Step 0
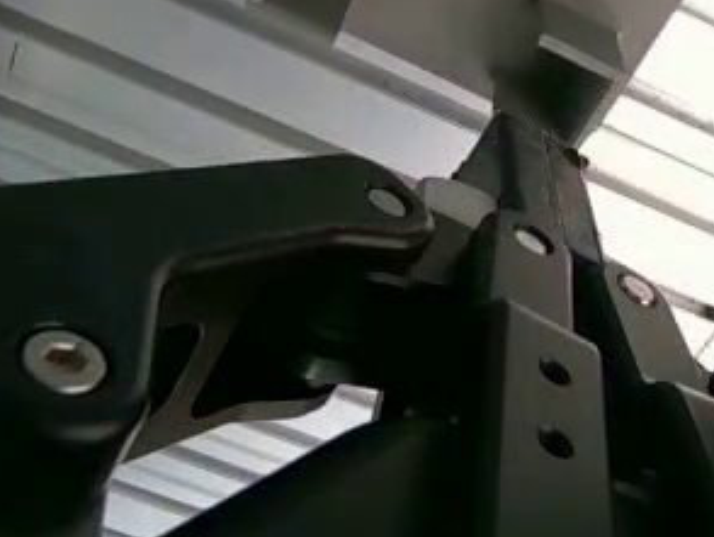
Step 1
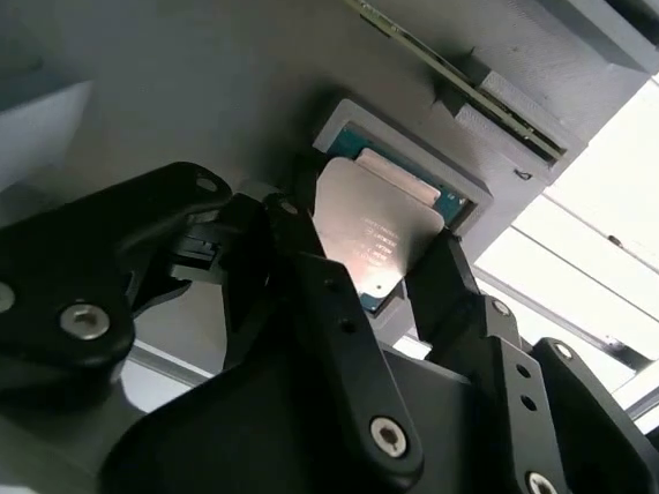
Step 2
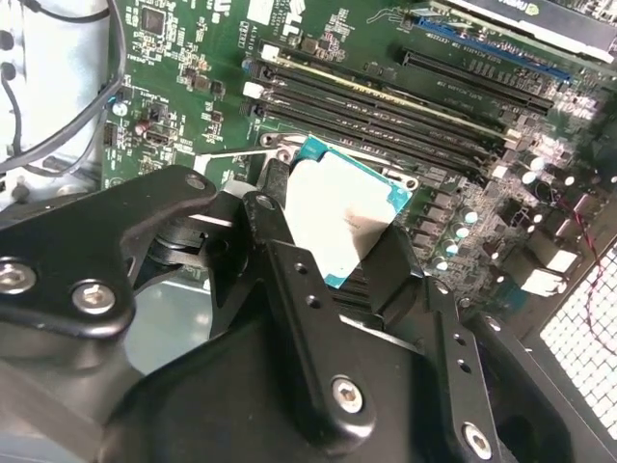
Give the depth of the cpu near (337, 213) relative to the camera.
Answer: 142 mm
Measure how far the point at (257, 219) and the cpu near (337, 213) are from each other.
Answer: 47 mm
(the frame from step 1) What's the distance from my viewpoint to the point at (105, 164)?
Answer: 154 mm
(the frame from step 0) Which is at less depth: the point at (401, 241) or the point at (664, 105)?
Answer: the point at (401, 241)
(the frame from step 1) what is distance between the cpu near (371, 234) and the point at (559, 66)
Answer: 75 mm
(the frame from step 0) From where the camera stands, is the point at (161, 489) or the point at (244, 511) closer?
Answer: the point at (244, 511)
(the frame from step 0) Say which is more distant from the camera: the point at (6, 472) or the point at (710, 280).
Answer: the point at (710, 280)
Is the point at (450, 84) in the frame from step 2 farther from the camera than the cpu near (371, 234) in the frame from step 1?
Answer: yes
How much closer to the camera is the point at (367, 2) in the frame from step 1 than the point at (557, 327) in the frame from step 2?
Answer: 124 mm
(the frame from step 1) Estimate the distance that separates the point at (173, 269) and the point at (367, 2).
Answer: 88 mm
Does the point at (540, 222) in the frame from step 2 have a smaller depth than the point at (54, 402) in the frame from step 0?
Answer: no
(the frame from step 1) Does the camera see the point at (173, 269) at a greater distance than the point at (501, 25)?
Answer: no
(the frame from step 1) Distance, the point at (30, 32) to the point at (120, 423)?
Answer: 128 mm
